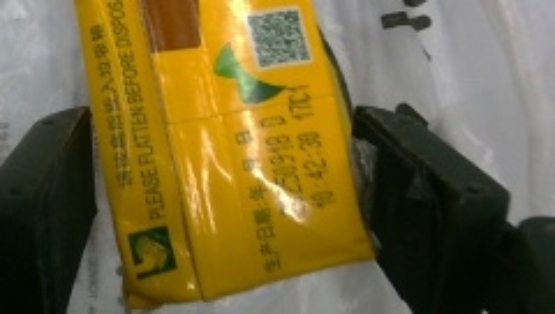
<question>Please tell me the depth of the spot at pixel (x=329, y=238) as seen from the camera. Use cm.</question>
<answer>I'd estimate 8.1cm.</answer>
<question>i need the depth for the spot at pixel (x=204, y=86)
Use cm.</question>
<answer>Close to 7.6cm.</answer>
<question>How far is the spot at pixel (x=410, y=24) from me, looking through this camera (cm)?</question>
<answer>The camera is 19.7cm from the spot at pixel (x=410, y=24).</answer>
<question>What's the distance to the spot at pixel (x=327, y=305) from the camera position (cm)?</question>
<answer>Somewhere near 18.6cm.</answer>
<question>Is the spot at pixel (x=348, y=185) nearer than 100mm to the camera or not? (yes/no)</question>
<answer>Yes.</answer>
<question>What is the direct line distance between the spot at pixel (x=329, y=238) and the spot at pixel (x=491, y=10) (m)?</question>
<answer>0.104m</answer>
